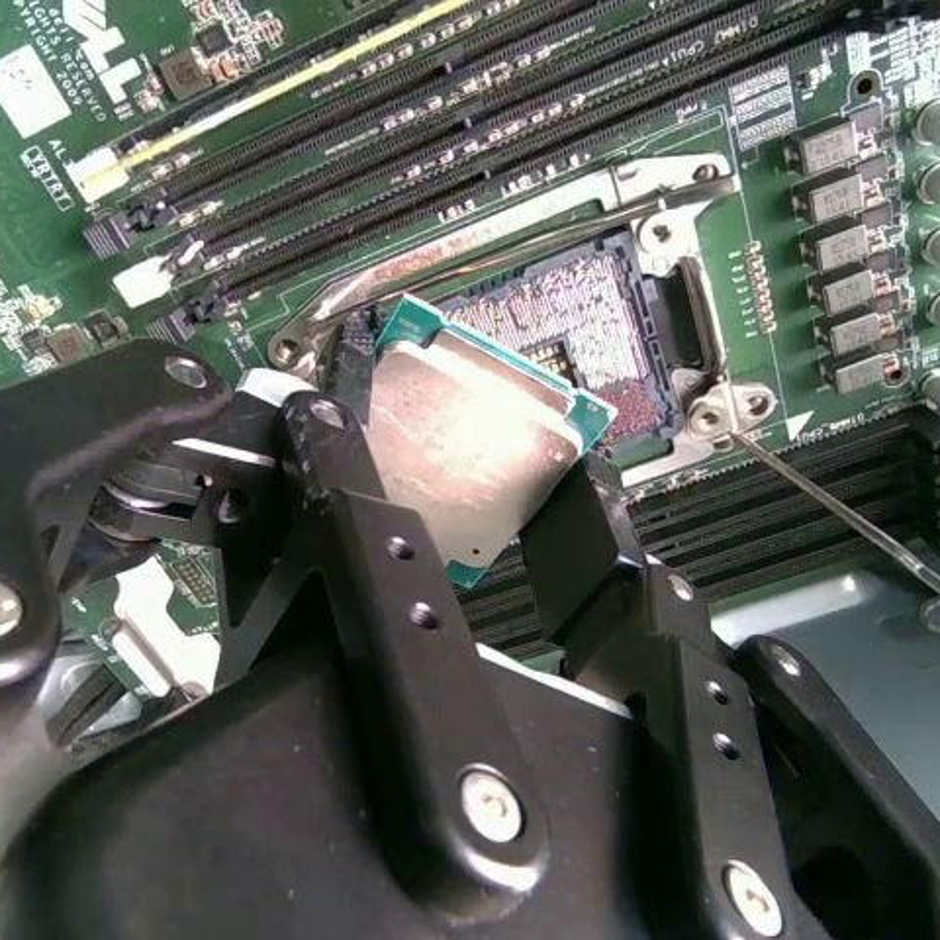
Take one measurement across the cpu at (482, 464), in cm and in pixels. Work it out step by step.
Physical size ≈ 3.6 cm
Edges: (370, 402), (543, 499)
Size in the image = √((543 − 370)² + (499 − 402)²) = 198 px
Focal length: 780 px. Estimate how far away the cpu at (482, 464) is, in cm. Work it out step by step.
Depth = focal length × physical size ÷ size in the image = 780 × 3.6 ÷ 198 = 14.2 cm
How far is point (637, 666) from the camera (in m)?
0.101
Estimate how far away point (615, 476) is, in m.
0.145
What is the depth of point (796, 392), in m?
0.181
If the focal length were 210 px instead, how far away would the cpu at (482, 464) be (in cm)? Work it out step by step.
Depth = focal length × physical size ÷ size in the image = 210 × 3.6 ÷ 198 = 3.8 cm
